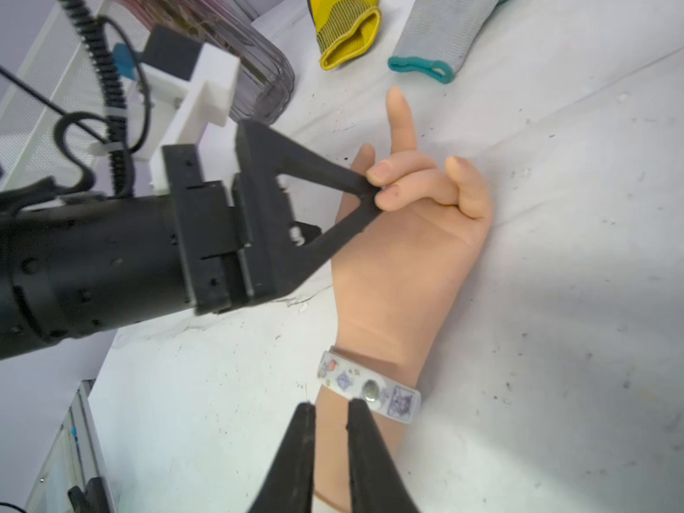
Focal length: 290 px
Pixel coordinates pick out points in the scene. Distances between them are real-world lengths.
- Between pixel (149, 464) and pixel (562, 87), how far is it? Round it. Write numbers in words.
- forty-seven centimetres
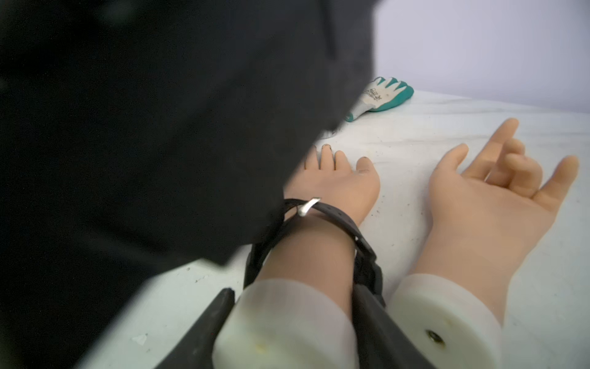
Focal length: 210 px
- Between pixel (512, 68) and pixel (431, 156), how far is it? Round it. Write numbers in words.
- thirty-four centimetres
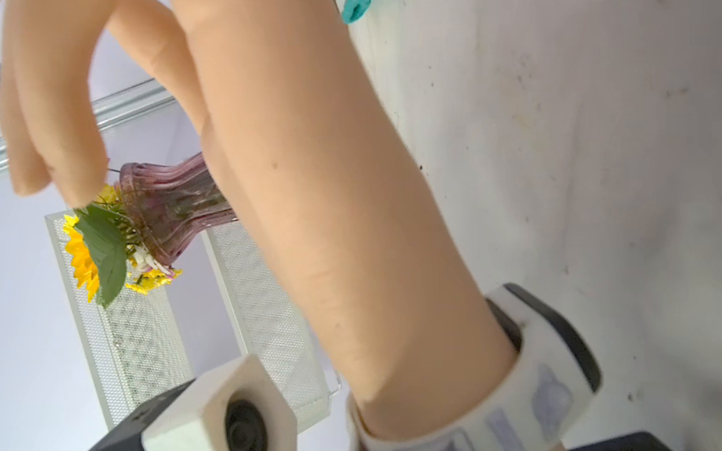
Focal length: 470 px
- Between pixel (648, 197) and pixel (337, 192), how far is it? Round it. Write numbers in words.
- seven centimetres
